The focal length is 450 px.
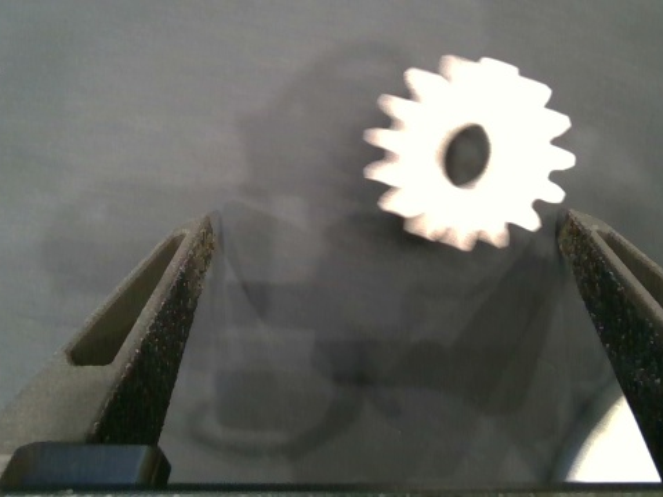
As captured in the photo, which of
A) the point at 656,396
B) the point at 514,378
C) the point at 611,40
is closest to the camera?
the point at 656,396

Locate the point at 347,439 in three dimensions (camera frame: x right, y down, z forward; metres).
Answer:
(0.005, 0.062, 0.145)

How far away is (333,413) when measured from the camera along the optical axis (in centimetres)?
14.4

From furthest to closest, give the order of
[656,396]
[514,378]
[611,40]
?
[514,378]
[611,40]
[656,396]

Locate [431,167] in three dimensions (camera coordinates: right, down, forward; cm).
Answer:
(2.4, -1.9, 10.5)

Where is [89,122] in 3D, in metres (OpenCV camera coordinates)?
(-0.071, -0.037, 0.133)

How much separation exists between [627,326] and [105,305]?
0.350ft

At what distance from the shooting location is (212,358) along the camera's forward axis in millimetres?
144

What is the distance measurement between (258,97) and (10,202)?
85mm

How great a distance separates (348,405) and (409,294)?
1.63 inches

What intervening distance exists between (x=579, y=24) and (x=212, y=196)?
0.11m

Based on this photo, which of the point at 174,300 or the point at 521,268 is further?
the point at 521,268

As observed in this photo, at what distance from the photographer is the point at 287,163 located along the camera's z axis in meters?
0.13

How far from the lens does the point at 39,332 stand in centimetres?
14.9

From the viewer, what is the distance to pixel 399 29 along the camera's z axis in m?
0.12

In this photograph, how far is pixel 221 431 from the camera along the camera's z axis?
5.87 inches

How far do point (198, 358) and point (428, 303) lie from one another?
0.07m

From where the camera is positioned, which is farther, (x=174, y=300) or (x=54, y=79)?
(x=54, y=79)

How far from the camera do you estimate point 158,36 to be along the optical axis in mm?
126

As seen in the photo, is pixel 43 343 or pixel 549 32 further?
pixel 43 343

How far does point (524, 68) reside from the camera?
0.385 feet

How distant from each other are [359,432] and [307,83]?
0.11 metres

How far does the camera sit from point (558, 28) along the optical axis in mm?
115
